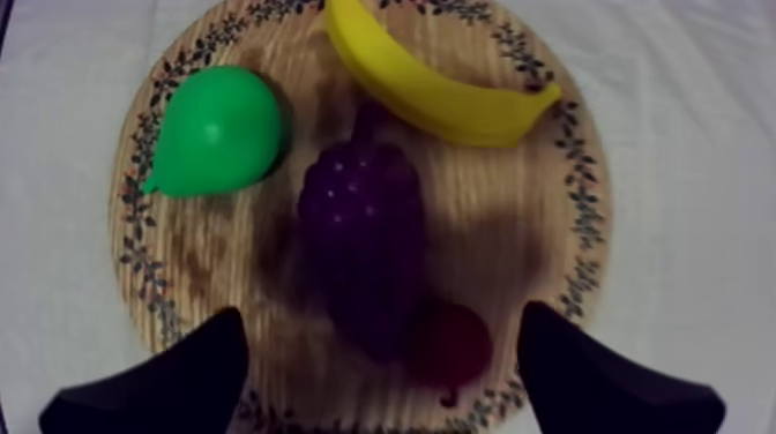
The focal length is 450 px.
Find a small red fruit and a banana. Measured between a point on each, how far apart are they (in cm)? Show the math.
Small red fruit: pixel (450, 343), depth ≈ 21.5 cm
Banana: pixel (439, 85), depth ≈ 22.4 cm
Offset in the image plane ≈ 13.0 cm
Depth offset = 22.4 - 21.5 = 0.9 cm
Total distance = √(offset in the image plane² + depth offset²) = √(13.0² + 0.9²) = 13.0 cm
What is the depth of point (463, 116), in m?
0.226
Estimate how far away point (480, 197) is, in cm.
25.6
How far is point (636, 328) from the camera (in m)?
0.269
